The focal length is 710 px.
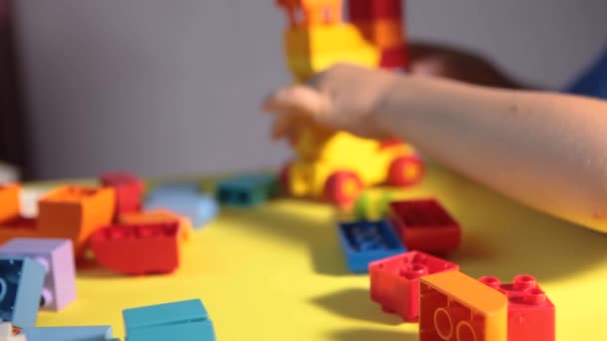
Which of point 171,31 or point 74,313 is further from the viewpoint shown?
point 171,31

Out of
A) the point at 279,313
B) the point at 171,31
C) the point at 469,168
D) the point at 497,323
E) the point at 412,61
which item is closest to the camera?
the point at 497,323

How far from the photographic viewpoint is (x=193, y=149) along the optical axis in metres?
1.27

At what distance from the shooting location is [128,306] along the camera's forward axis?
0.49 m

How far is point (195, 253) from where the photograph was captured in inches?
23.9

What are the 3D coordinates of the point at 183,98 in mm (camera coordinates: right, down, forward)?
(-211, -127, 1239)

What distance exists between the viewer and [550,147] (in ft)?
1.62

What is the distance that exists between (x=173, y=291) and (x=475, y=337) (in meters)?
0.24

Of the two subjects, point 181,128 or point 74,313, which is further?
point 181,128

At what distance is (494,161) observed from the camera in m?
0.54

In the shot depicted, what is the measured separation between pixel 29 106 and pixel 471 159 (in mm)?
989

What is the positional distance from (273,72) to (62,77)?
1.26ft

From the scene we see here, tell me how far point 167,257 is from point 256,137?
0.72 m

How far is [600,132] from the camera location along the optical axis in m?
0.47

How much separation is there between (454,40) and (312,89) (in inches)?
19.4

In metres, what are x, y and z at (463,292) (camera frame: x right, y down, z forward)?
(0.09, 0.07, 0.39)

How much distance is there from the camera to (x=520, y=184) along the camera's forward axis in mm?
530

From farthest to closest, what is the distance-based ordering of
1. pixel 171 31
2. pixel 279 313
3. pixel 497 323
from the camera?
1. pixel 171 31
2. pixel 279 313
3. pixel 497 323

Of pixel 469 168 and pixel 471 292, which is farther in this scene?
pixel 469 168

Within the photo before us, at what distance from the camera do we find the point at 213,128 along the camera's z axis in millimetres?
1249

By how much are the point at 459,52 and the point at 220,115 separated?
1.73 feet

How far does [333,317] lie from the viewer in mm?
464

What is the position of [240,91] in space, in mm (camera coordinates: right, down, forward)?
(-110, -138, 1228)
